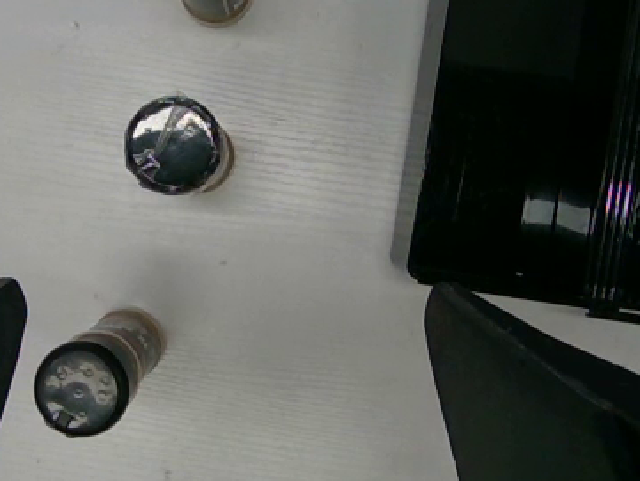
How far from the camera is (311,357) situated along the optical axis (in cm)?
39.6

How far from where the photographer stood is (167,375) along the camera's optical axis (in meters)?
0.39

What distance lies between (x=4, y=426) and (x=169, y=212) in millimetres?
157

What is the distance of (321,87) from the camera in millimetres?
389

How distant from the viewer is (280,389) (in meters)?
0.40

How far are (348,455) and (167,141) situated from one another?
217mm

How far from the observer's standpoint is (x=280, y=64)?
38.6 centimetres

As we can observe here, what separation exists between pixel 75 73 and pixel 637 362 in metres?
0.36

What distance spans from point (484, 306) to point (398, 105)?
0.27 m

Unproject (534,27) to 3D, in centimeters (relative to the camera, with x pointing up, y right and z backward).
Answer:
(11.7, 11.7, -38.7)

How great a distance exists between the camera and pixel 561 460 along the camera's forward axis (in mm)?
92

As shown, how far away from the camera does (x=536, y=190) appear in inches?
14.97

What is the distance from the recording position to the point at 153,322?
388mm

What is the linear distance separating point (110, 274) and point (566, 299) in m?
0.24

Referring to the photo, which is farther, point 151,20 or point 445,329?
point 151,20

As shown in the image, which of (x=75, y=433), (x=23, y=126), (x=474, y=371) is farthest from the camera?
(x=23, y=126)

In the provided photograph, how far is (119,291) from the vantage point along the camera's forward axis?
38.6 cm

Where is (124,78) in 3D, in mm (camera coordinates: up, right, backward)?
(91, -110, -380)

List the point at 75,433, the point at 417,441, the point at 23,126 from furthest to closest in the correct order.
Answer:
the point at 417,441 > the point at 23,126 > the point at 75,433

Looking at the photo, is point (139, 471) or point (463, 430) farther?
point (139, 471)

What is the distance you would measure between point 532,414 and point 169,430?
32.6cm

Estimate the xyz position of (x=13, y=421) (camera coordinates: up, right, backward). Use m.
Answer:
(-0.105, -0.177, -0.386)
